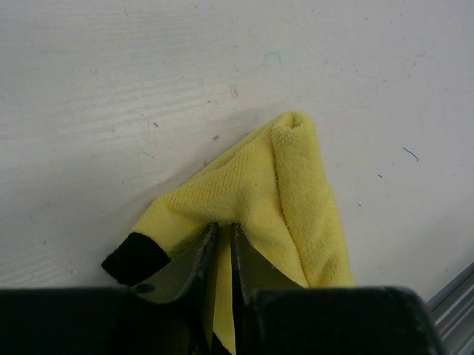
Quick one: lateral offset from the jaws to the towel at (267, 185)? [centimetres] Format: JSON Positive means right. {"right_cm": 2.2}
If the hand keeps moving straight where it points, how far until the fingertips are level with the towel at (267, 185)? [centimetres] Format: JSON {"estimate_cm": 1.7}
